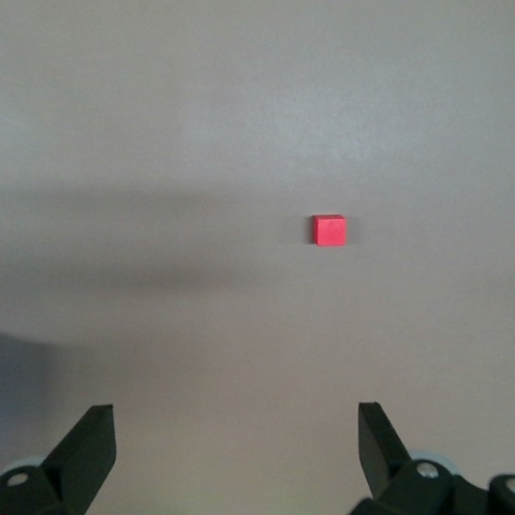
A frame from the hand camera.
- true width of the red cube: 0.040 metres
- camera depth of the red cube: 0.518 metres
